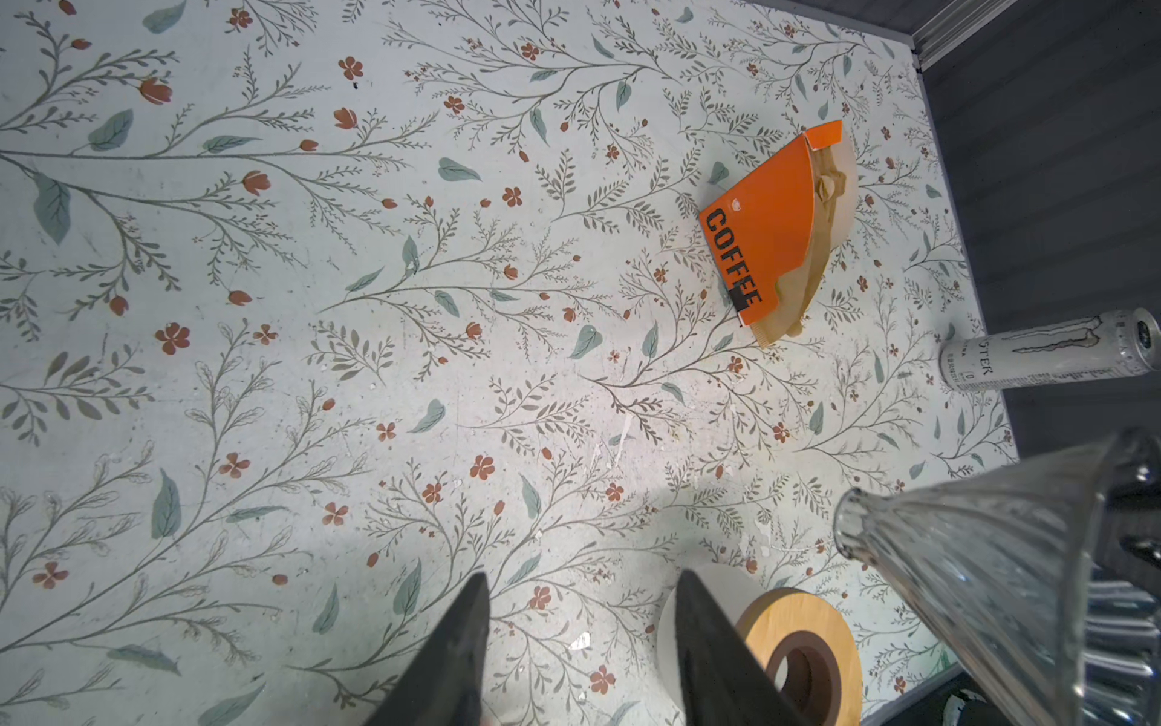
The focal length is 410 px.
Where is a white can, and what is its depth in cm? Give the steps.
Position in the image: (1022, 354)
Edge pixels: (1048, 325), (1053, 382)
Size in the image = sqrt((1053 - 1048)^2 + (382 - 325)^2) = 57 px
Physical size ≈ 5.3 cm
Distance from the camera = focal length * physical size / size in the image = 410 * 5.3 / 57 = 38.1 cm
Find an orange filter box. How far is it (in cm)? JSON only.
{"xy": [776, 225], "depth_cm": 32.9}
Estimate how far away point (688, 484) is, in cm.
34.7
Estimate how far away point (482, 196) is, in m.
0.322
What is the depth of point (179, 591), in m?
0.226
